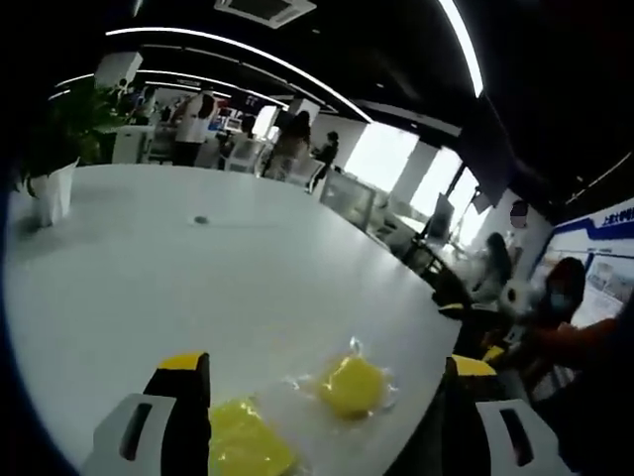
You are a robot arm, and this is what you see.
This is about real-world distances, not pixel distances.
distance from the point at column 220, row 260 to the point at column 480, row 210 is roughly 1939mm
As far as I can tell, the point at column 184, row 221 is 404mm from the camera.
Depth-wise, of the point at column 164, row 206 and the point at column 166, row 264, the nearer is the point at column 166, row 264.
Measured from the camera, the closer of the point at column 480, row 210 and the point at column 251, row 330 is the point at column 251, row 330.
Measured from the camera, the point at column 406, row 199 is 4468mm away.
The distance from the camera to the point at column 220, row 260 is 361mm.
